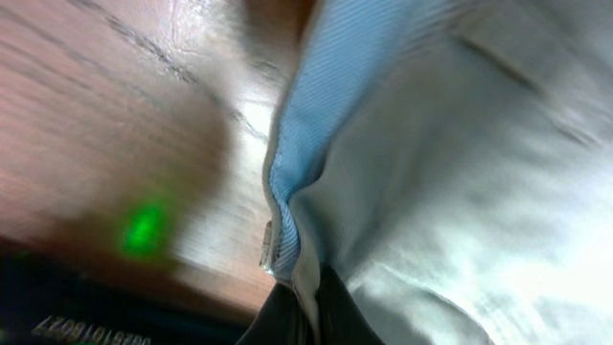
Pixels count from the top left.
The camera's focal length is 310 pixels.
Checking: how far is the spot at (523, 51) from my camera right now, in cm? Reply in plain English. In camera coordinates, the spot at (523, 51) has a depth of 9 centimeters.
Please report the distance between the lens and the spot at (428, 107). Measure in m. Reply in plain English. From where the picture was taken, the spot at (428, 107) is about 0.10 meters away.
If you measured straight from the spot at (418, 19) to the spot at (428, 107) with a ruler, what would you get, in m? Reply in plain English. The Euclidean distance from the spot at (418, 19) to the spot at (428, 107) measures 0.03 meters.
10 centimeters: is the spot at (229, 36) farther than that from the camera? no
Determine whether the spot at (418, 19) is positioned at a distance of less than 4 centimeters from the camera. no
